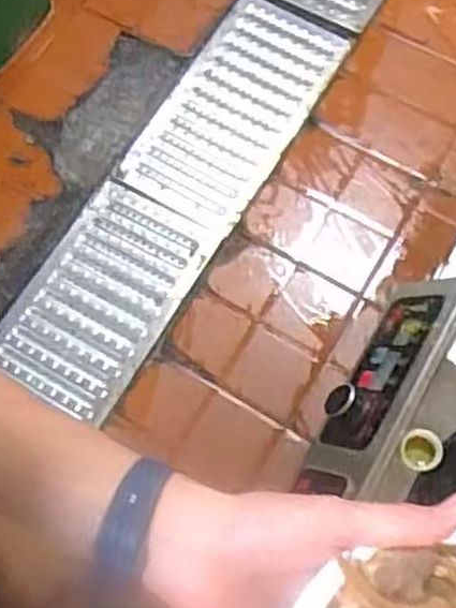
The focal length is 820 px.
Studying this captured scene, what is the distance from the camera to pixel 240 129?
6.174 feet

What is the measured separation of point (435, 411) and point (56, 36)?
5.064 feet

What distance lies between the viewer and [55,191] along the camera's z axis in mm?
1791

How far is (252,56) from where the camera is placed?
77.00 inches

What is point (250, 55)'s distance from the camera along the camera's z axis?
1957 millimetres

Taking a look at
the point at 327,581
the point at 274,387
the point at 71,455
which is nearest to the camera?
the point at 327,581

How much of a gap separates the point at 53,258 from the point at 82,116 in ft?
1.130

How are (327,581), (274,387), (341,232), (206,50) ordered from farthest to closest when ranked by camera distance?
(206,50) → (341,232) → (274,387) → (327,581)

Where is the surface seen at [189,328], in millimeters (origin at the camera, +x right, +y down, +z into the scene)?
(-78, 49, 1655)

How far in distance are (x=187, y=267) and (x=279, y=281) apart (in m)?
0.198

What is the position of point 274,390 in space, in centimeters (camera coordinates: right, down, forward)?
(8.7, 16.3, 156.6)

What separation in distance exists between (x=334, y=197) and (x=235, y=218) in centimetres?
21.5

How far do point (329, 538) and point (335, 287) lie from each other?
4.401 ft

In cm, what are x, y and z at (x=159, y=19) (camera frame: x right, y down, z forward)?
(-17.0, -70.3, 200.2)

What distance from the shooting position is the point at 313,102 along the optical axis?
187.9 centimetres

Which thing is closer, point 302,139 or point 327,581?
point 327,581

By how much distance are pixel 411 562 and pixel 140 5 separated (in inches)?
73.58

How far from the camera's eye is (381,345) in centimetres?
73.7

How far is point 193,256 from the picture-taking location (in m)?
1.729

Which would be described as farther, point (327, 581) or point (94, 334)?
point (94, 334)

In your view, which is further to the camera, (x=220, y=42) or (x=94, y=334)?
(x=220, y=42)

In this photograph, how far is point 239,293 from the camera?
1.675 metres

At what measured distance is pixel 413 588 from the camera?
15.09 inches
